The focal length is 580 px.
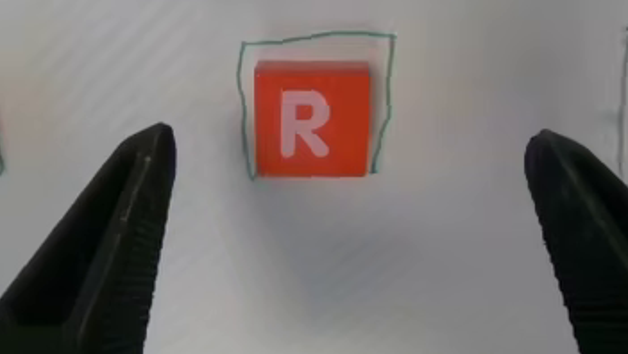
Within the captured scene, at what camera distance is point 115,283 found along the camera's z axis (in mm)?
86

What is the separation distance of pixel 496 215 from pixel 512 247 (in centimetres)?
1.3

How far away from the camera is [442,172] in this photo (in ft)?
0.560

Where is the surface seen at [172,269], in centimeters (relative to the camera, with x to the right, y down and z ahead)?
(-4.4, 2.8, 17.8)

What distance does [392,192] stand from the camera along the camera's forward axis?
0.564ft

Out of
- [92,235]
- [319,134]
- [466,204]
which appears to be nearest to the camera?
[92,235]

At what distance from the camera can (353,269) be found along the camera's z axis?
0.592ft

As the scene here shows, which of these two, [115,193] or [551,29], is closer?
[115,193]

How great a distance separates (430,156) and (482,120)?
0.70 inches

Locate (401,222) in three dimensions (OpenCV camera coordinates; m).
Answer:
(0.026, 0.014, 0.176)

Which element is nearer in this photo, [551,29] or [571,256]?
[571,256]

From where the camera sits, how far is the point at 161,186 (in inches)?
4.64

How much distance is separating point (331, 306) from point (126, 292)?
0.338 ft

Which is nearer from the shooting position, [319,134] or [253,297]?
[319,134]

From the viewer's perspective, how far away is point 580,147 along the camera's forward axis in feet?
0.378

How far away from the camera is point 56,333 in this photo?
7.4cm

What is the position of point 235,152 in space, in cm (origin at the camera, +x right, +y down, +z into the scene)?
(-2.3, -0.7, 16.6)

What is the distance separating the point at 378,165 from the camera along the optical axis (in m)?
0.169

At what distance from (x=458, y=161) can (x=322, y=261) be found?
5.1 cm

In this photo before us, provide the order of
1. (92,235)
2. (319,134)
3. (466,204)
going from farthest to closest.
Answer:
(466,204), (319,134), (92,235)

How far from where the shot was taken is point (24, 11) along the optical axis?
5.94 inches

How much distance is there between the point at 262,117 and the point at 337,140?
2.0 cm

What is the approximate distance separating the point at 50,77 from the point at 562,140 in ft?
0.429
